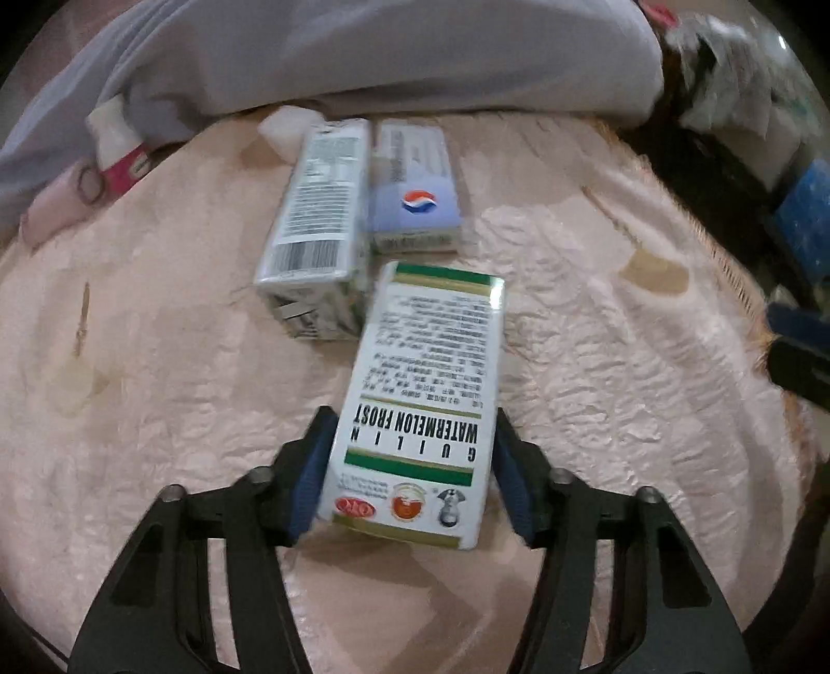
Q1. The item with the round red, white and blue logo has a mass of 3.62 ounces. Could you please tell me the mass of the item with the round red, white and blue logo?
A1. 3.62 ounces

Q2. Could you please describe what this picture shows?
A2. A dark two-fingered gripper is around a white and green Guilin Watermelon Frost box above a pale pink quilted cover, with two other boxes and a few small items behind it.

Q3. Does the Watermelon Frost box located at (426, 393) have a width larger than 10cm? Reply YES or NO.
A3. NO

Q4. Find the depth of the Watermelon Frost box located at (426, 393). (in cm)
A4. 9.9cm

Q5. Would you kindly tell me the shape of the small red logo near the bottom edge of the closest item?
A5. It is an oval.

